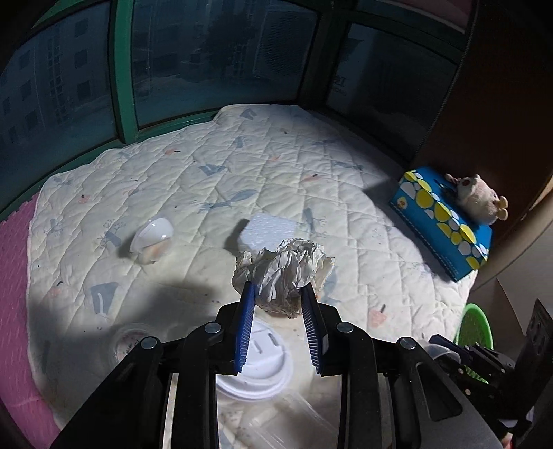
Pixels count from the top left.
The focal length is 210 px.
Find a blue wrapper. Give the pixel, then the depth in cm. Not in frame.
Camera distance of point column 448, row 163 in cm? 34.8
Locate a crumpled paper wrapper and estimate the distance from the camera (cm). column 282, row 267, 12.1cm
